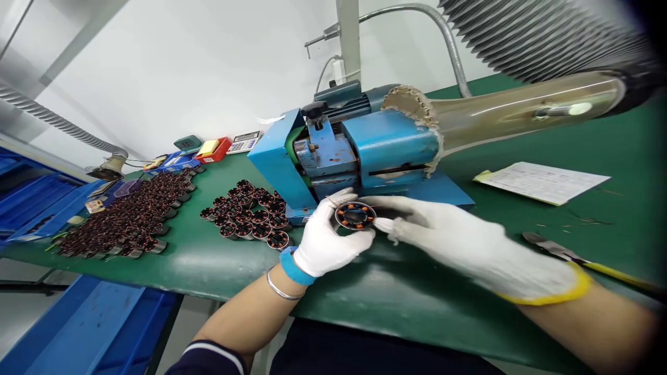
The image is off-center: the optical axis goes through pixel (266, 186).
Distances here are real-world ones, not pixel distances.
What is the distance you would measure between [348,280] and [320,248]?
0.23 meters

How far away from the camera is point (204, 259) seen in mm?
399

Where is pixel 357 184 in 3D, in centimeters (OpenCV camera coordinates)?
(13.7, -0.5, 24.8)

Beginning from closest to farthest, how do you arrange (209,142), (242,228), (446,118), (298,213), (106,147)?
(446,118) < (298,213) < (242,228) < (209,142) < (106,147)

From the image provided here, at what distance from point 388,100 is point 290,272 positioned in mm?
364

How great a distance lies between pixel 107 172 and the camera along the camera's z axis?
907mm

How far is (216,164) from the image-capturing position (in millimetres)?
824

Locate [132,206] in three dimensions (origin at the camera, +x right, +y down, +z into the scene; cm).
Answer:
(-59.5, 11.6, 72.4)

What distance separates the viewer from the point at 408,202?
0.19 m

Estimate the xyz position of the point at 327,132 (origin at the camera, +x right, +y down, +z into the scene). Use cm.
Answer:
(10.2, -12.1, 27.5)

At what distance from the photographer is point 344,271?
0.34m

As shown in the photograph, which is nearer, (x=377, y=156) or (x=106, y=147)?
(x=377, y=156)

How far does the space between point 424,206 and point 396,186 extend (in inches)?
4.45

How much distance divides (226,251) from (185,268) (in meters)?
0.12

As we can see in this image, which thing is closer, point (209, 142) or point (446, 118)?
point (446, 118)

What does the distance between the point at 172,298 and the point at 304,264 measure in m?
0.53

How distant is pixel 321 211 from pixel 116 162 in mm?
1241

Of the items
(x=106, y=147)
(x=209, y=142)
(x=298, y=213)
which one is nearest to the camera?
(x=298, y=213)

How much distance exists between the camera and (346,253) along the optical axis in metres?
0.19

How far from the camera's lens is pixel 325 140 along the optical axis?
0.26 m

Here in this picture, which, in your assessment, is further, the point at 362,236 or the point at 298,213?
the point at 298,213

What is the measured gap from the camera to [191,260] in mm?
410

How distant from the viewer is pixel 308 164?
22.1 centimetres
